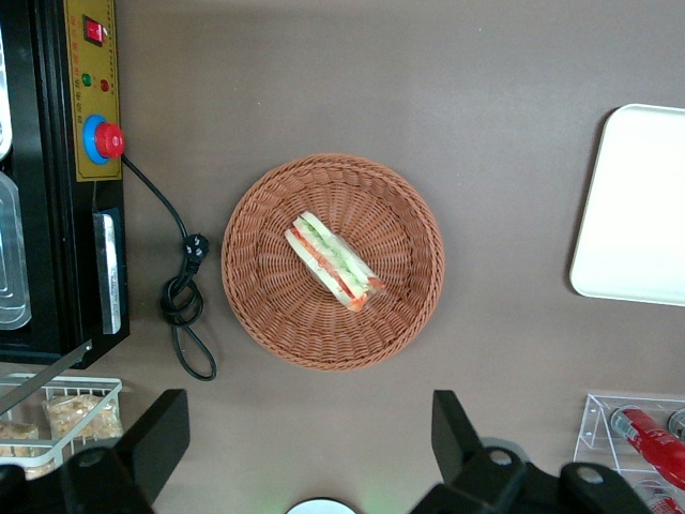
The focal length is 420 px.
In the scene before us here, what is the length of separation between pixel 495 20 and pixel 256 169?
365 millimetres

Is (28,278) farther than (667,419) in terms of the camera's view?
No

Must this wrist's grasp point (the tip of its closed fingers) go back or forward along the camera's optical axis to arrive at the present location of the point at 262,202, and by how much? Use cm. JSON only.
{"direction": "forward", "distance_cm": 38.2}

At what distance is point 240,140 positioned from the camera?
0.565 meters

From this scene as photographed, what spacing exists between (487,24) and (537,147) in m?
0.172

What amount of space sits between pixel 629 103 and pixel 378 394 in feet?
1.771

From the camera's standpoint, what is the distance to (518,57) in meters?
0.536

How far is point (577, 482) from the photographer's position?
93 mm

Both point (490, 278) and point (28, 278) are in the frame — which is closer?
point (28, 278)

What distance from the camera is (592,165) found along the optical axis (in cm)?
56.5

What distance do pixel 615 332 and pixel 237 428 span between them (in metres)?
0.607

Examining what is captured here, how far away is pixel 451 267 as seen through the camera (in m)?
0.601

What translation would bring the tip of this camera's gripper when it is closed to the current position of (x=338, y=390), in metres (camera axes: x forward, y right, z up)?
(0.487, 0.002, -0.148)

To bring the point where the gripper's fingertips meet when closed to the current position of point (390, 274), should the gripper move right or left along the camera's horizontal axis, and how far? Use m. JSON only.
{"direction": "right", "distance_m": 0.076}

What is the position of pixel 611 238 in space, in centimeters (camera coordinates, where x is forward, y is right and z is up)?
(58.6, 37.8, 3.5)

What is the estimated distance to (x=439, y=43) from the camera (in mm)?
533

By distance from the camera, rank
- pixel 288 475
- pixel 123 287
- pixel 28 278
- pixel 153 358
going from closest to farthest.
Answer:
pixel 28 278 → pixel 123 287 → pixel 153 358 → pixel 288 475

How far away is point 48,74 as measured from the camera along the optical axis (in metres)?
0.425

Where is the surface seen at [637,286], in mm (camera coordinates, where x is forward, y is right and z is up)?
(602, 426, -35)

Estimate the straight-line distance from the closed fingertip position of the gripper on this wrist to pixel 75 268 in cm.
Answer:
44.0

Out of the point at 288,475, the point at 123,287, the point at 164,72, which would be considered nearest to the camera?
the point at 164,72

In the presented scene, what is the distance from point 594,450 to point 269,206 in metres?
0.641

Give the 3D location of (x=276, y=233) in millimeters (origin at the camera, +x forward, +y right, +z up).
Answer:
(578, -96, 40)

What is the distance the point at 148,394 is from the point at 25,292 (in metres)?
0.247

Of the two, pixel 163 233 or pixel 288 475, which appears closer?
pixel 163 233

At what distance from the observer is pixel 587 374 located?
0.638m

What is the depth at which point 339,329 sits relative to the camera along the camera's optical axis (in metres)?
0.609
